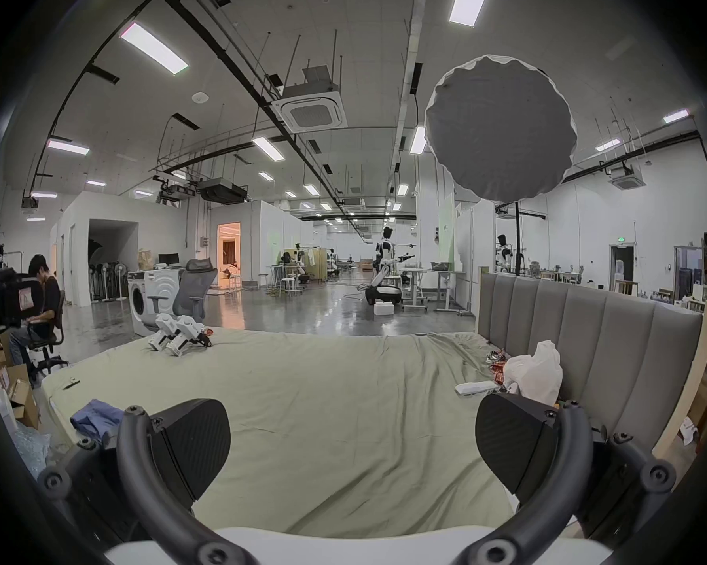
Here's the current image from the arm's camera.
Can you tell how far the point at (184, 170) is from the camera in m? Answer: 5.56 m.
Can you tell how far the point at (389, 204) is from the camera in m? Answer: 7.18 m.
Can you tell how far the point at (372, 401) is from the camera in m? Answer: 0.61 m.
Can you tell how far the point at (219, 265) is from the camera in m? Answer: 6.70 m.
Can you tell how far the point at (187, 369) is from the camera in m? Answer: 0.71 m.
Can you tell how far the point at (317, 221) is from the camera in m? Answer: 7.25 m.
